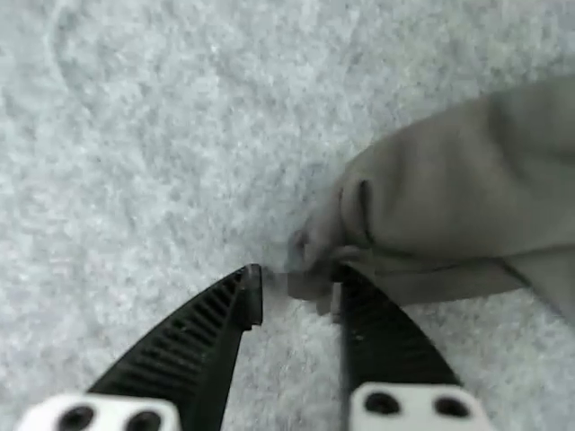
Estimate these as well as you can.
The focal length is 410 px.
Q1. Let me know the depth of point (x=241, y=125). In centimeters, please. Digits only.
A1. 11.6

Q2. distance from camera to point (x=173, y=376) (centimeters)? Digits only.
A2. 8.5

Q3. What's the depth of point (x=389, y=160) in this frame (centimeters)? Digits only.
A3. 12.1

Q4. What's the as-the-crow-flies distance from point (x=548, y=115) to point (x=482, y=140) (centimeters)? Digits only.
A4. 2.0

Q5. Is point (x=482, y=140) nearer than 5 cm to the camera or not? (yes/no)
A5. no

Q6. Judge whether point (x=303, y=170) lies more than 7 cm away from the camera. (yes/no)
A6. yes

